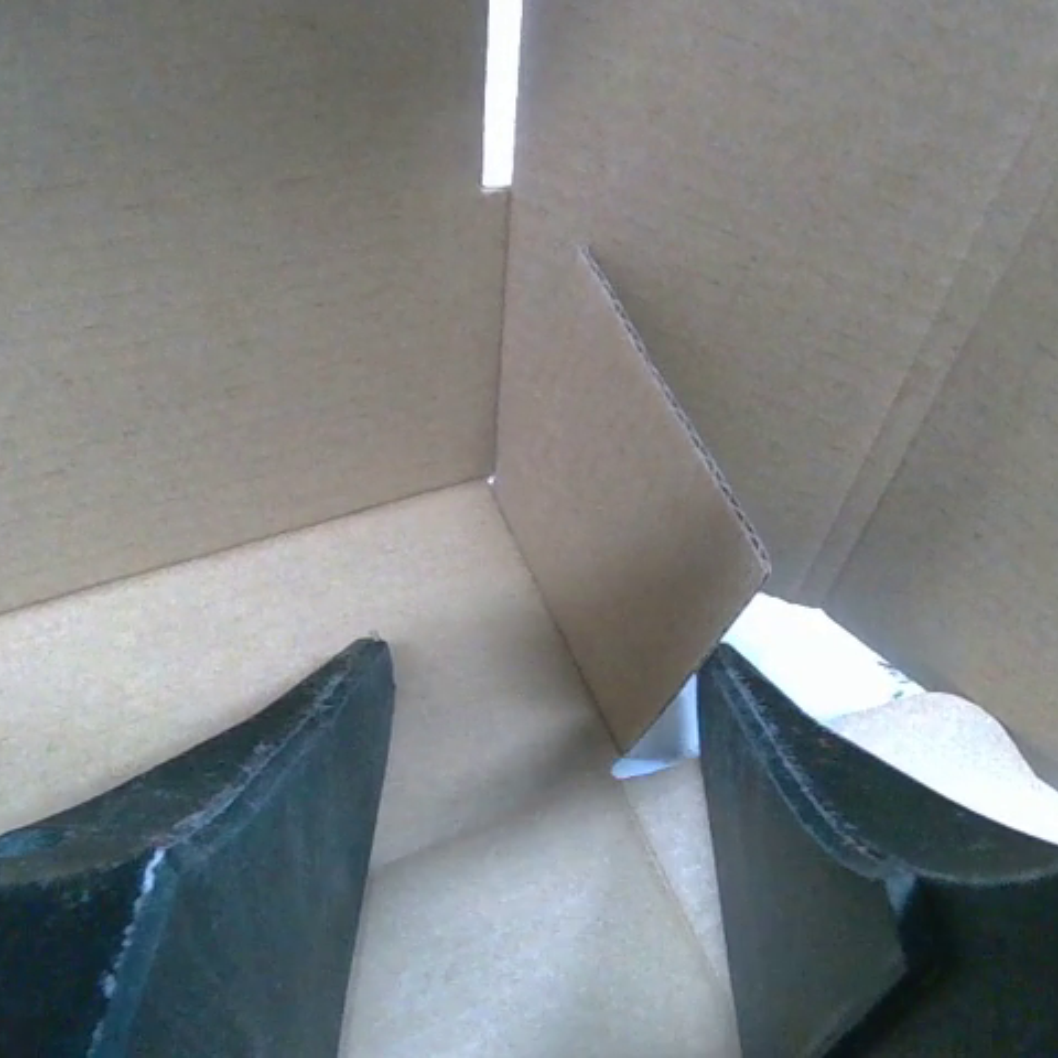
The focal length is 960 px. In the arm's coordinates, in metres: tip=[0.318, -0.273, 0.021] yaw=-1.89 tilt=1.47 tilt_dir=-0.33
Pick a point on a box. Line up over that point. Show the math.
Box: pixel (120, 340)
Going straight down, the gripper lands at: (537, 668)
Offset right in the image: about -0.058 m
Offset up in the image: about 0.016 m
Image right, in the arm's axes = (cos(yaw), sin(yaw)) = (cos(-1.89), sin(-1.89)) = (-0.314, -0.949)
Image up, in the arm's axes = (-sin(yaw), cos(yaw)) = (0.949, -0.314)
Move = offset right * image right + offset up * image up = -0.058 * (-0.314, -0.949) + 0.016 * (0.949, -0.314) = (0.033, 0.050) m
Goal = tip + move = (0.318, -0.273) + (0.033, 0.050) = (0.351, -0.223) m
Length of the move = sqrt(0.033^2 + 0.050^2) = 0.060 m
Already lined up (within 0.02 m)? 0.060 >= 0.02, so no
